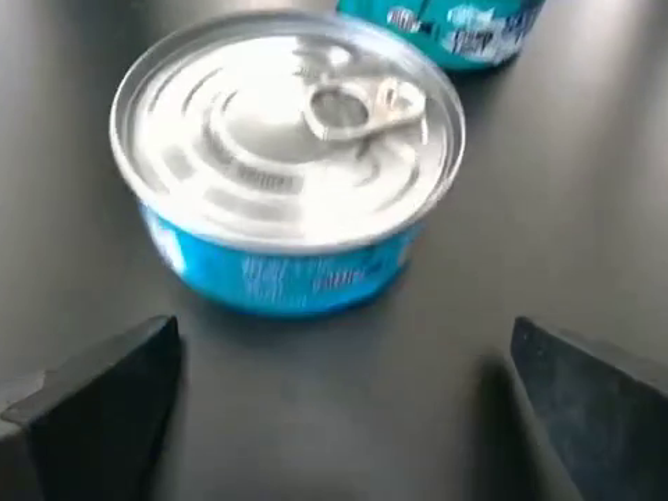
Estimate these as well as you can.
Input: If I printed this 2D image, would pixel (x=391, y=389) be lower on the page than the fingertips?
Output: Yes
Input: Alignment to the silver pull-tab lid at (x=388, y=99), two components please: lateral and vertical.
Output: Right 0.010 m, then up 0.053 m
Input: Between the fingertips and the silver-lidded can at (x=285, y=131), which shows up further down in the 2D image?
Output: The fingertips
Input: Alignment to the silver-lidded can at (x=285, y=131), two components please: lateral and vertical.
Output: Left 0.015 m, then up 0.047 m
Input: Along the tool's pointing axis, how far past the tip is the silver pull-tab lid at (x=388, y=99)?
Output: 0.018 m
